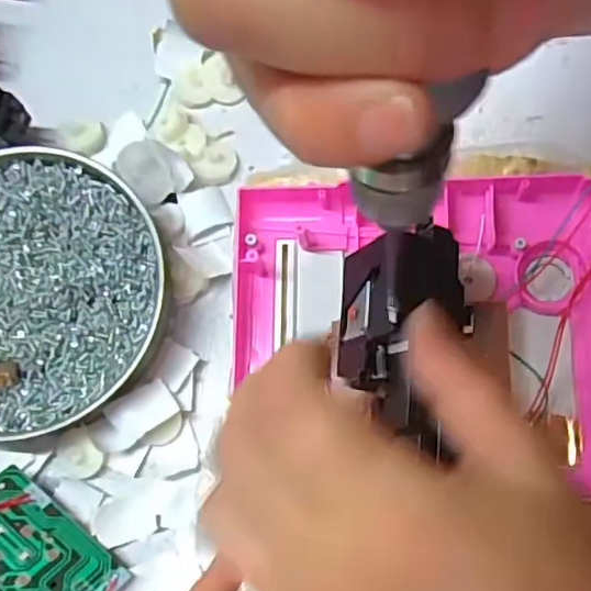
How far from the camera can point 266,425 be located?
160mm

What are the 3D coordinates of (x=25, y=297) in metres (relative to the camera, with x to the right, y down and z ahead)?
(-0.127, 0.004, 0.318)

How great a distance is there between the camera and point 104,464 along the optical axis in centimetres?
29.4

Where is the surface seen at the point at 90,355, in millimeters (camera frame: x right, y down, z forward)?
(-95, 31, 304)

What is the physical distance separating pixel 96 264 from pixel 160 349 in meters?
0.053

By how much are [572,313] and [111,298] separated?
214 mm

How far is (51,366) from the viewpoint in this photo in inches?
12.05

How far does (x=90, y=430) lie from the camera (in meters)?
0.292

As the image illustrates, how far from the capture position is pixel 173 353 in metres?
0.304

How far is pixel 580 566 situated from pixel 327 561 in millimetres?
62

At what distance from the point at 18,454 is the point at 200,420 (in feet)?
0.282

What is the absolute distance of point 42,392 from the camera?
0.301 m

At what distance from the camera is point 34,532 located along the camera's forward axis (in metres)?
0.272

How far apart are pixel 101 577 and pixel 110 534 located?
0.066 ft

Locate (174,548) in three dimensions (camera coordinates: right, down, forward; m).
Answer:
(-0.055, 0.118, 0.278)

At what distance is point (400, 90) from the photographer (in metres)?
0.091

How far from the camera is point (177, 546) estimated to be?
27.8 cm
